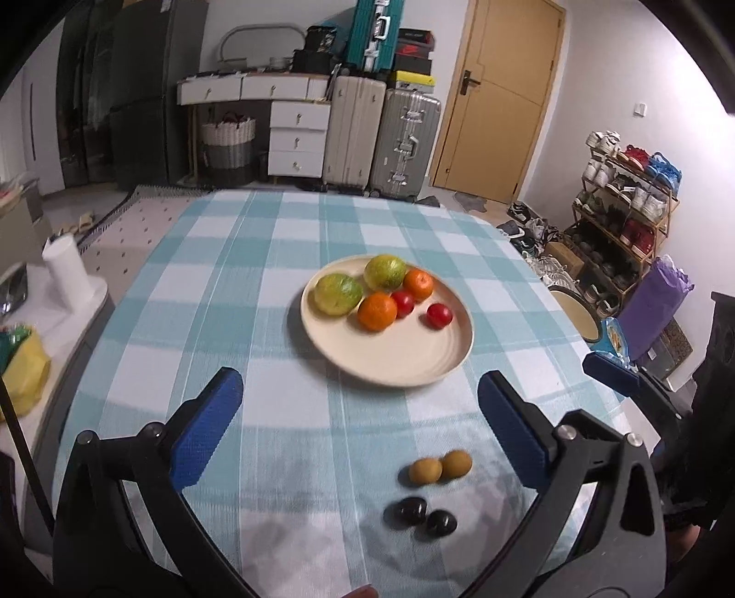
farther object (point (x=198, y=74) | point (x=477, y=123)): point (x=477, y=123)
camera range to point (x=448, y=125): 1.9 m
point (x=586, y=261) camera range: 1.3 m
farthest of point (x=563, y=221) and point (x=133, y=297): point (x=563, y=221)
